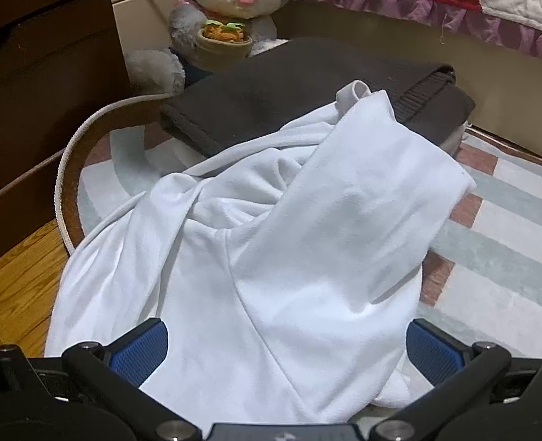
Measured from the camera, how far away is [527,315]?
0.310m

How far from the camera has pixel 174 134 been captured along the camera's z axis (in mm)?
429

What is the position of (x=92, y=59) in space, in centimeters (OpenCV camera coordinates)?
(-23.0, -20.8, 41.3)

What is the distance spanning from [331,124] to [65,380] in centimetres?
26.6

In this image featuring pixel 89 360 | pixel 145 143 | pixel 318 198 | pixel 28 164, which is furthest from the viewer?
pixel 145 143

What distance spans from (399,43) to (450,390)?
655 mm

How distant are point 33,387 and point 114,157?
0.449 metres

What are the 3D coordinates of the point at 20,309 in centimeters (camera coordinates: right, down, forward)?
(-28.8, 9.8, 35.4)

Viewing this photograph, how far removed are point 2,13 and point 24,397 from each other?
1.380 feet

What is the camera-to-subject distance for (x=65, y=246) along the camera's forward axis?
1.419 feet

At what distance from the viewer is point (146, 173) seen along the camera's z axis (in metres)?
0.502

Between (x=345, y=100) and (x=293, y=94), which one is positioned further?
(x=293, y=94)

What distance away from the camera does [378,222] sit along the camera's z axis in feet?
0.853

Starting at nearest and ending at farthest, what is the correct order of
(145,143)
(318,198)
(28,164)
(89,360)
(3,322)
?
1. (89,360)
2. (318,198)
3. (3,322)
4. (28,164)
5. (145,143)

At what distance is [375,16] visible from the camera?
1.915ft

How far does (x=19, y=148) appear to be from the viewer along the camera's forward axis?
38.7cm

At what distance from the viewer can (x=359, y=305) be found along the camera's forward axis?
265 millimetres

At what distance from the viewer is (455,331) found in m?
0.309

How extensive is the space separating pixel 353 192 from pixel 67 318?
9.43 inches

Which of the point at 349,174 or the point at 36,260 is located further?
the point at 36,260

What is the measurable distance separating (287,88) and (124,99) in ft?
0.730

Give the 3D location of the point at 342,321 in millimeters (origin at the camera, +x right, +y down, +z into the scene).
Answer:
(50, 69, 251)
